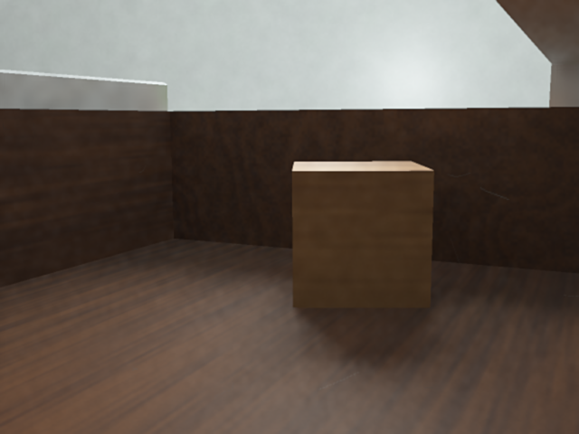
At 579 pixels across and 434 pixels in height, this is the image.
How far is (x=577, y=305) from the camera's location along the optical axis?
0.183 m

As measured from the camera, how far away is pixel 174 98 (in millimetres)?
2796

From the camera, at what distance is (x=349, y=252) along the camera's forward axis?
179mm

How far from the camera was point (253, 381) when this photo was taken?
0.131 metres

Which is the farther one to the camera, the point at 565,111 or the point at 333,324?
the point at 565,111

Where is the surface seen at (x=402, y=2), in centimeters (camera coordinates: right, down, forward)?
(43.7, -83.4, 255.5)

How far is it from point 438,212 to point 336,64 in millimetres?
2483

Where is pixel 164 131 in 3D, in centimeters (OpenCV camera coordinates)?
(-5.3, -3.6, 27.7)

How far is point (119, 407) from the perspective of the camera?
0.119 metres

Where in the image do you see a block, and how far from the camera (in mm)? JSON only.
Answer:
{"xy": [362, 234], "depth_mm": 178}

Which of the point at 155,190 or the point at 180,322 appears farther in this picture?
the point at 155,190

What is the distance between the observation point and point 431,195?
17.6 cm

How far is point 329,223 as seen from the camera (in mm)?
178

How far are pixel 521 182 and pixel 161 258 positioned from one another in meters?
0.132

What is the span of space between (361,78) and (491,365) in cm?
256.9

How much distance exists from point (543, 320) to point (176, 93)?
2.734 metres

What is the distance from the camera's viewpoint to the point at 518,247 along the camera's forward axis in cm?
22.7
